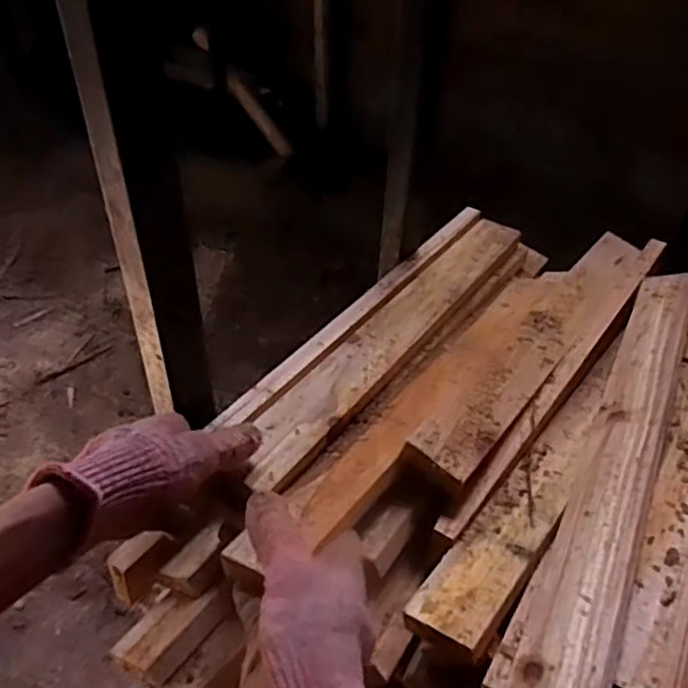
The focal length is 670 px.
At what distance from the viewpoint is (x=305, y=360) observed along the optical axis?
0.594 metres

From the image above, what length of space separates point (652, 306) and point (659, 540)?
0.289 meters

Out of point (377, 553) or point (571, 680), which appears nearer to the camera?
point (571, 680)

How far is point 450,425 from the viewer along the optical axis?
524 mm

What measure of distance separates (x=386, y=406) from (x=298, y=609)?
0.857 ft

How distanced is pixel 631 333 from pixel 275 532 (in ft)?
1.455

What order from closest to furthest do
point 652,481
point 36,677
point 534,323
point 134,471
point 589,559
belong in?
point 134,471 → point 589,559 → point 652,481 → point 534,323 → point 36,677

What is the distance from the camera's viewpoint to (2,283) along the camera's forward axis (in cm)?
220.1

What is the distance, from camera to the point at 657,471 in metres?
0.513

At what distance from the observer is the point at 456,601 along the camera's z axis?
0.445 meters

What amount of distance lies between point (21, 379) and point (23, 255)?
604 millimetres

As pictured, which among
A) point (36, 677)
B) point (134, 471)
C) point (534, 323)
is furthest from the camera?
point (36, 677)

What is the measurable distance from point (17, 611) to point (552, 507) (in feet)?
4.126

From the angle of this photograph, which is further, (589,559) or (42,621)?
(42,621)

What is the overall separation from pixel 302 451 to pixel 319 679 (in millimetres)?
204

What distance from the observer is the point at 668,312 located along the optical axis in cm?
65.5

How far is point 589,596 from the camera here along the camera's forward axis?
423mm

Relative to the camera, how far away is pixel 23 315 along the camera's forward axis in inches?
80.18

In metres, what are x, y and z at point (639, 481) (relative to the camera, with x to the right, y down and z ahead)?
(0.215, 0.100, 0.487)

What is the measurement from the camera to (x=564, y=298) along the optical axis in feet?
2.334

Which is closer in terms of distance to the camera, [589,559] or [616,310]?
[589,559]

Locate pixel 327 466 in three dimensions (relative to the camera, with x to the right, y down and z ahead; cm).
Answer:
(-1.3, 9.2, 50.7)

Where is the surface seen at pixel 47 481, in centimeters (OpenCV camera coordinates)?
(-15.9, 7.4, 36.0)
